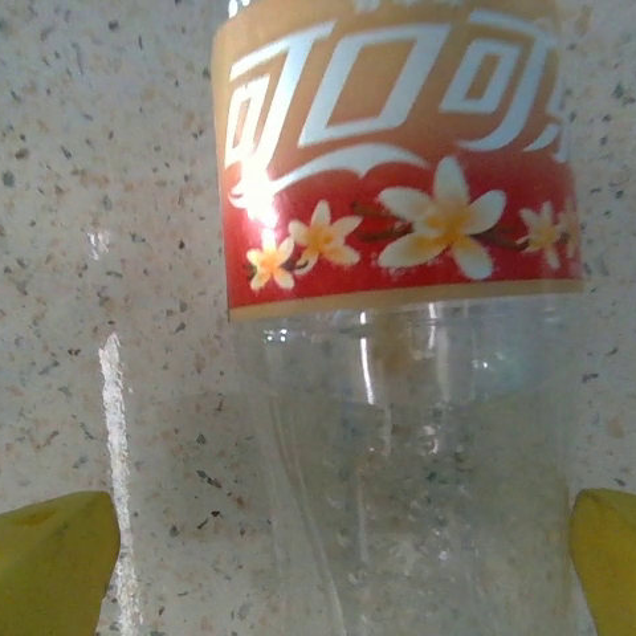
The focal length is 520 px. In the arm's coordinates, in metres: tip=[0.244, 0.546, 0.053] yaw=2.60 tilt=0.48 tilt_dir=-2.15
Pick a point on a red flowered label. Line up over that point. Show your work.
Red flowered label: at (398, 199)
Spot straight below the gripper: (338, 468)
Offset right in the image: about 0.006 m
Offset up in the image: about 0.049 m
Image right, in the arm's axes = (cos(yaw), sin(yaw)) = (cos(2.60), sin(2.60)) = (-0.857, 0.516)
Image up, in the arm's axes = (-sin(yaw), cos(yaw)) = (-0.516, -0.857)
Move = offset right * image right + offset up * image up = 0.006 * (-0.857, 0.516) + 0.049 * (-0.516, -0.857) = (-0.030, -0.039) m
Target = tip + move = (0.244, 0.546) + (-0.030, -0.039) = (0.214, 0.507) m
Length of the move = sqrt((-0.030)^2 + (-0.039)^2) = 0.049 m
Lined up already (within 0.02 m)? 0.049 >= 0.02, so no
